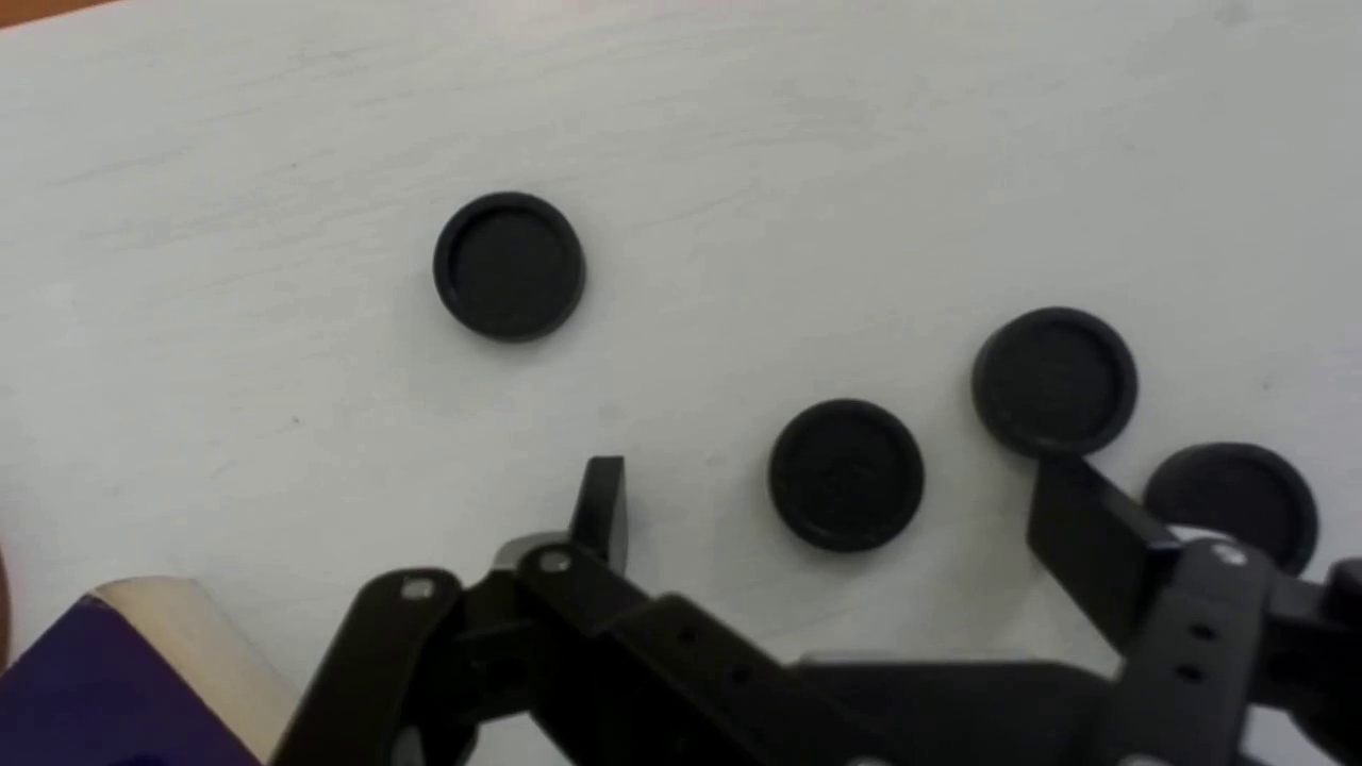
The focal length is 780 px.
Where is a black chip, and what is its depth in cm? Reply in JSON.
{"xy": [509, 268], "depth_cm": 16.3}
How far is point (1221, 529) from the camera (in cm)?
15.2
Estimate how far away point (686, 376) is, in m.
0.164
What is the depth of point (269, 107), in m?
0.173
